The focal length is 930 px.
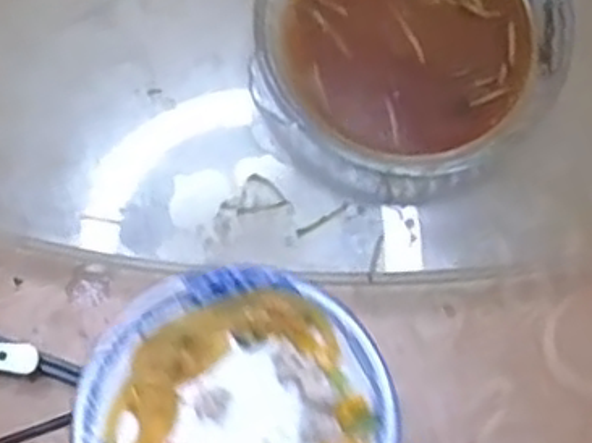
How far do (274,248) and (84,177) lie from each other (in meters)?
0.139

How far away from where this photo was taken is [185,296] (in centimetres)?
47.1

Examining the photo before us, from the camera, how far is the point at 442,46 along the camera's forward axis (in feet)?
1.957

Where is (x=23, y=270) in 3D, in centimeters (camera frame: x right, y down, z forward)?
(-17.8, 3.2, 60.4)

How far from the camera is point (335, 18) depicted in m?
0.601

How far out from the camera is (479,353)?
0.613 m

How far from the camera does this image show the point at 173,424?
0.452m

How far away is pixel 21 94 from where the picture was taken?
24.30 inches

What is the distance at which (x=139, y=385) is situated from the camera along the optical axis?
45.7 centimetres

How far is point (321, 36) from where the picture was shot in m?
0.599

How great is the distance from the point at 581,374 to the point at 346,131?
221 mm

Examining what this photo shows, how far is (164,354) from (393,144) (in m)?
0.214

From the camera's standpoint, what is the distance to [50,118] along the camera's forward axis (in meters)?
0.616

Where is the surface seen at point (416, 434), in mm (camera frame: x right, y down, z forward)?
(77, 137, 593)

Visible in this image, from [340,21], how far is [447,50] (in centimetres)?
7.0

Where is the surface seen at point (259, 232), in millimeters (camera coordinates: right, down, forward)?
(-23, 7, 580)

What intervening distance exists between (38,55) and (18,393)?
0.734 ft
